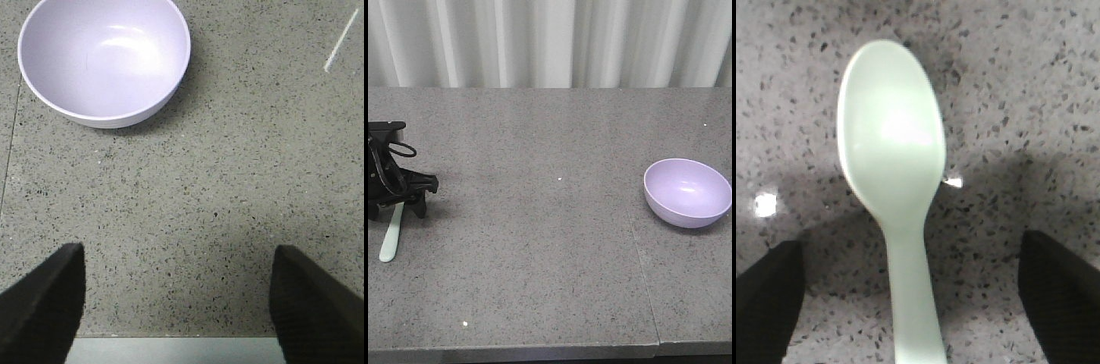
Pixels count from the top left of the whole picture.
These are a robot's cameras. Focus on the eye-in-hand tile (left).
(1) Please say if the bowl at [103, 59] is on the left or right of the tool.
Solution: left
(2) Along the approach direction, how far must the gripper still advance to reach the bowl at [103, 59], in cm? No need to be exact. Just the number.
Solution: 26
